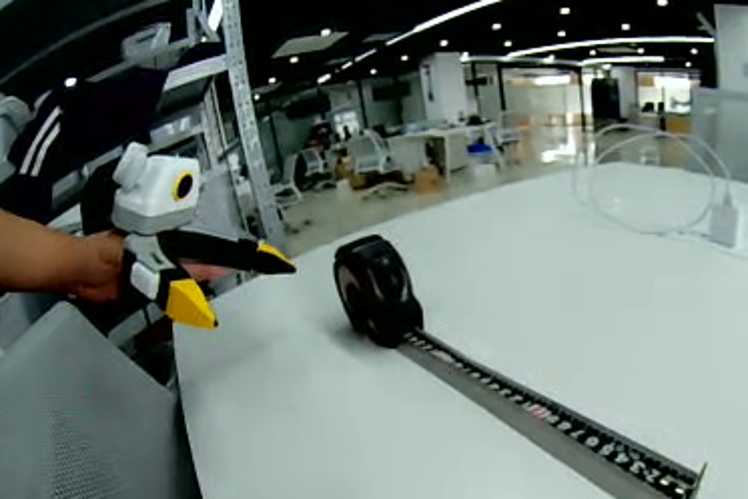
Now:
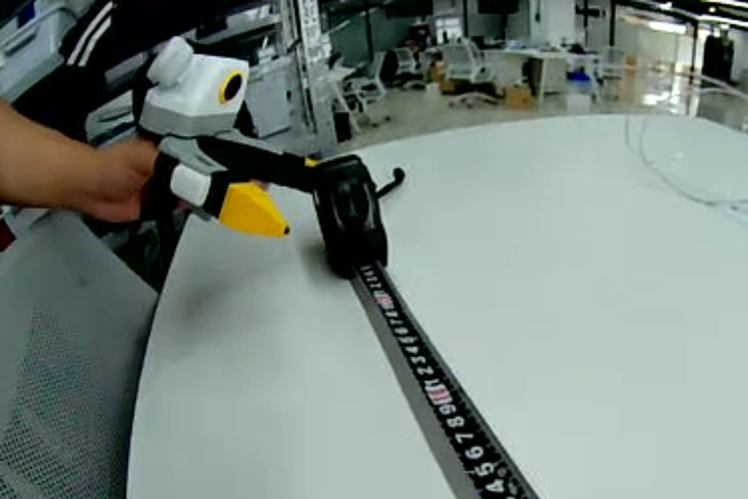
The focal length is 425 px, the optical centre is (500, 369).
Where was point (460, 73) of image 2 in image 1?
[368, 165]
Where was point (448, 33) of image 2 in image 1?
[348, 127]
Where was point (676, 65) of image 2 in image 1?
[567, 115]
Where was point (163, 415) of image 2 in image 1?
[244, 497]
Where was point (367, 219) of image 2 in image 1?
[403, 290]
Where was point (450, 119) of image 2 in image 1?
[367, 212]
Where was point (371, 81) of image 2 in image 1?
[287, 186]
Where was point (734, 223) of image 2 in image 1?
[683, 245]
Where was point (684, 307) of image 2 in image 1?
[680, 313]
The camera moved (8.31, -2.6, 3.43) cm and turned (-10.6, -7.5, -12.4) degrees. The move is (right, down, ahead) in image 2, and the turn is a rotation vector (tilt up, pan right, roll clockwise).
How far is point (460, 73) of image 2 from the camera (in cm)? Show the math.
Match in image 1: (368, 165)
Lens distortion: too large to triangulate
Depth ≈ 421.2 cm
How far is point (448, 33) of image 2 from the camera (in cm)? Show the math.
Match in image 1: (348, 127)
Lens distortion: too large to triangulate
Depth ≈ 441.0 cm
